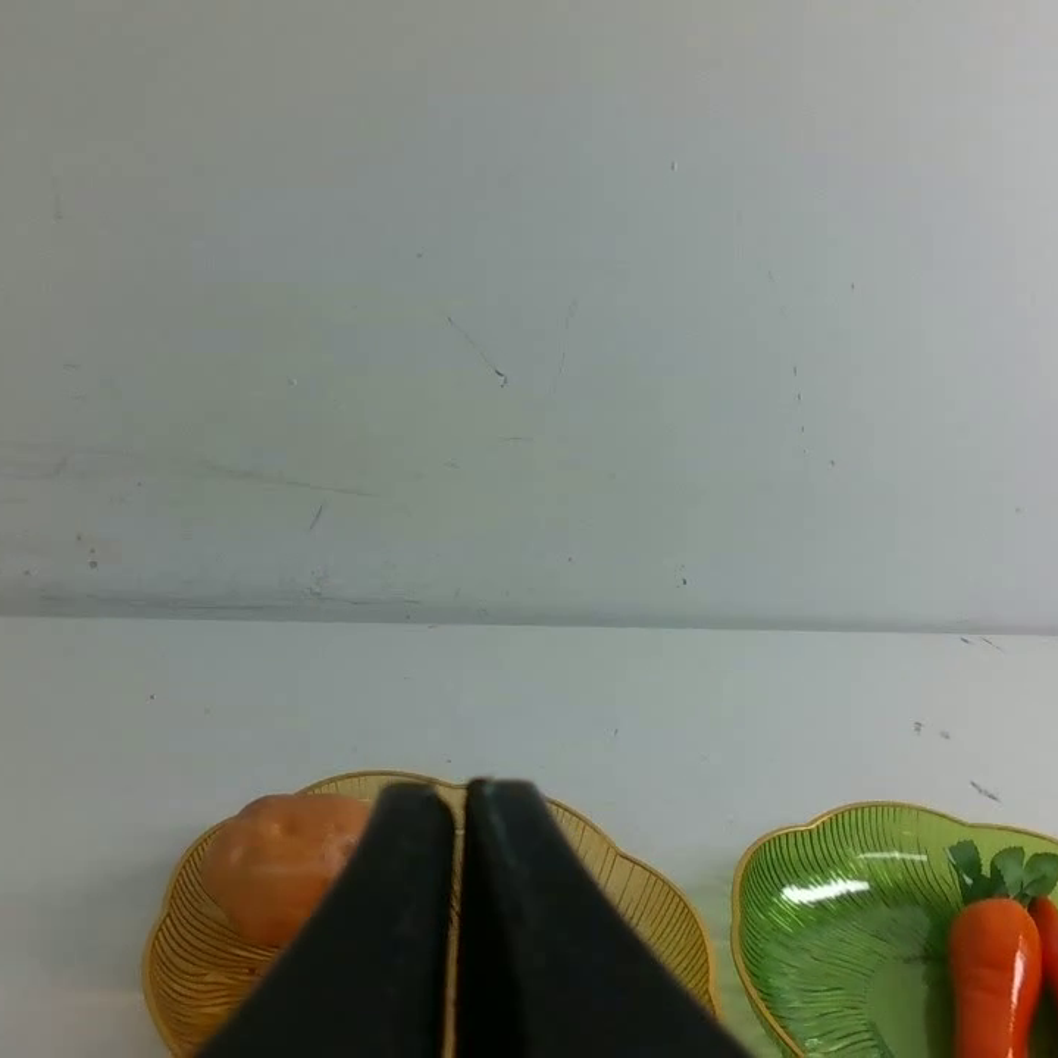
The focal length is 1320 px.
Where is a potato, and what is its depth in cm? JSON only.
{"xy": [279, 867], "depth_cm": 57.8}
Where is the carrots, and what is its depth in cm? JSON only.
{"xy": [994, 969], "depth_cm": 61.5}
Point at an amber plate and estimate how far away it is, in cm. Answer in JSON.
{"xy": [650, 898], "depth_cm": 61.5}
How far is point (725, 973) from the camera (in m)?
0.629
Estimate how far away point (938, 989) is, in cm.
64.6
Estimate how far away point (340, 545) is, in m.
0.886
